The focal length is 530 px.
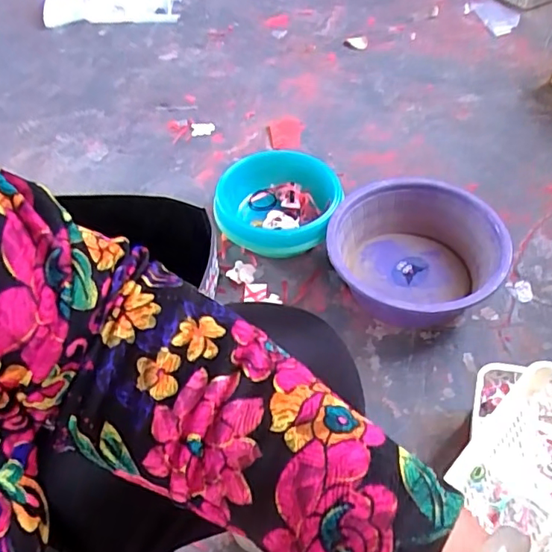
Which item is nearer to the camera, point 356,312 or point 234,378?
point 234,378

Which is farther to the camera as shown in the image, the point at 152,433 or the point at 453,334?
the point at 453,334

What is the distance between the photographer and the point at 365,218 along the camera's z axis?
98.1cm

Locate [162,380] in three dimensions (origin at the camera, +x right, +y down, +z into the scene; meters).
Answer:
(-0.052, 0.048, 0.245)

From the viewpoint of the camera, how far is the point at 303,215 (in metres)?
1.037

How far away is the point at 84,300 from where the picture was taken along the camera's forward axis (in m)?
0.247

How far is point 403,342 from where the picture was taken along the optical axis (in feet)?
2.887

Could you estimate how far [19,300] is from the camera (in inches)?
8.79

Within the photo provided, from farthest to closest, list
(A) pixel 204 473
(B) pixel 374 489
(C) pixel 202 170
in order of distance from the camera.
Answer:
(C) pixel 202 170 > (A) pixel 204 473 > (B) pixel 374 489

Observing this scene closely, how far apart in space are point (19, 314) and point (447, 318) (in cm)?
77.4

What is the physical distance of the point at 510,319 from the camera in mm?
877

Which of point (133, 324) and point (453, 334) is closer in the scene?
point (133, 324)

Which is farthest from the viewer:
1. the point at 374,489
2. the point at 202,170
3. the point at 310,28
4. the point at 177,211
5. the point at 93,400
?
the point at 310,28

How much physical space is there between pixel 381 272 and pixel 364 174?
295 millimetres

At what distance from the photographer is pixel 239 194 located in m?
1.078

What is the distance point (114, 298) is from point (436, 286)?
76.2cm

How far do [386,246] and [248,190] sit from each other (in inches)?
11.75

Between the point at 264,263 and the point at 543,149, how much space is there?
645 millimetres

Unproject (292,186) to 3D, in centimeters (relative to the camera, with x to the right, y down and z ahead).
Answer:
(3.3, -17.8, 104.8)

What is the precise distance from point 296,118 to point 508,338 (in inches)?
28.10

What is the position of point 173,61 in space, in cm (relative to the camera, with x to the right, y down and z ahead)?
(-33.9, -70.9, 174.6)

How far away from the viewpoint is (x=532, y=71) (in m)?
1.318

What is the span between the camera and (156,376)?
246 mm
